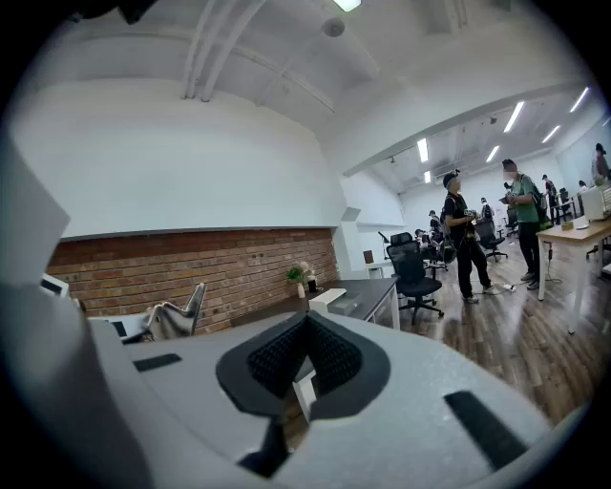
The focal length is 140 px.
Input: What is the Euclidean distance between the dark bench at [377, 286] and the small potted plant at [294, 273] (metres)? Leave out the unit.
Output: 0.724
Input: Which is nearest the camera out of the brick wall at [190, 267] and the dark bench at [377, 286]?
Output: brick wall
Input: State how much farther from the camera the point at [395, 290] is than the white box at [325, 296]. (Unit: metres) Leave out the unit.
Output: 0.235
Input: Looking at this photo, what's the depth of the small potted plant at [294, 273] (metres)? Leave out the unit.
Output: 1.243
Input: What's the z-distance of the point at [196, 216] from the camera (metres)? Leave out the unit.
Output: 0.836
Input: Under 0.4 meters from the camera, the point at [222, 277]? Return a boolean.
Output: False
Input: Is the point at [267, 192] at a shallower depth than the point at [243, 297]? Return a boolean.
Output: False
